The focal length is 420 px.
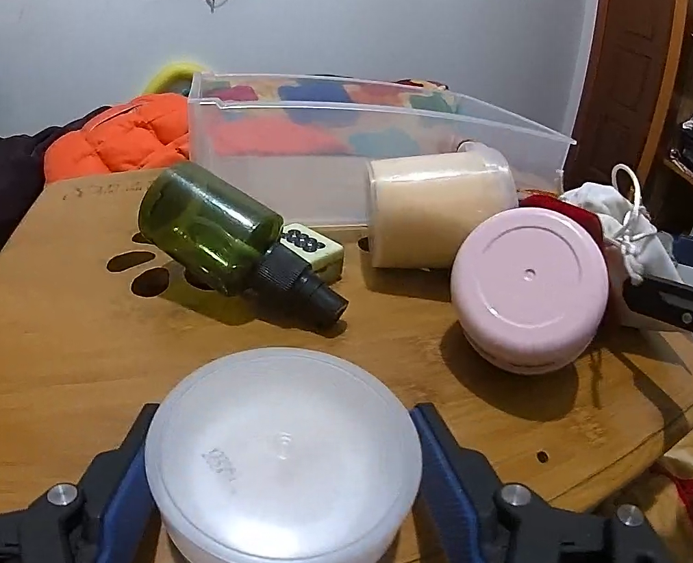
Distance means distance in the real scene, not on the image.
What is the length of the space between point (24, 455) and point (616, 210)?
0.882 ft

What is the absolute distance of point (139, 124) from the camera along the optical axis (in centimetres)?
39.5

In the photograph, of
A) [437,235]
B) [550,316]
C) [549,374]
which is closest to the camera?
[550,316]

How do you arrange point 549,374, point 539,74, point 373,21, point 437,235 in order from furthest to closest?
point 539,74 > point 373,21 > point 437,235 > point 549,374

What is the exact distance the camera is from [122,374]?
133mm

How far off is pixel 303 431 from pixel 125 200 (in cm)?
23.7

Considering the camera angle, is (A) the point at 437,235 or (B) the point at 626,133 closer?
(A) the point at 437,235

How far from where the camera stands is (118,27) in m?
1.249

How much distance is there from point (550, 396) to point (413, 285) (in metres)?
0.087

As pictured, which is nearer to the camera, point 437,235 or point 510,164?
point 437,235

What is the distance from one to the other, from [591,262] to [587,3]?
2.631m

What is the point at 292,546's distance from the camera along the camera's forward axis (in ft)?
0.227

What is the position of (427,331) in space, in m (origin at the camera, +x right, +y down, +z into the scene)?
(0.035, 0.021, 0.178)

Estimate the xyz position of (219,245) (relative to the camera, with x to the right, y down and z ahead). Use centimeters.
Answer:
(-4.8, -1.4, 15.6)

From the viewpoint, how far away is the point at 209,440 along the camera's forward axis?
0.086 metres

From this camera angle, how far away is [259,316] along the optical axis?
6.78 inches

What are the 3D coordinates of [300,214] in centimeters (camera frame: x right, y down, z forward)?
(-2.6, -3.8, 23.8)

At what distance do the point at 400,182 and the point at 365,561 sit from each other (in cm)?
15.6

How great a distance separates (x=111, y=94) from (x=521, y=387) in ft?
5.907

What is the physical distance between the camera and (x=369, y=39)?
1646mm

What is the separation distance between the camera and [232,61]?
1.522 m

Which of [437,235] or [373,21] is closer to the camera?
[437,235]

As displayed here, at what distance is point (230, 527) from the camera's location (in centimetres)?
7.0
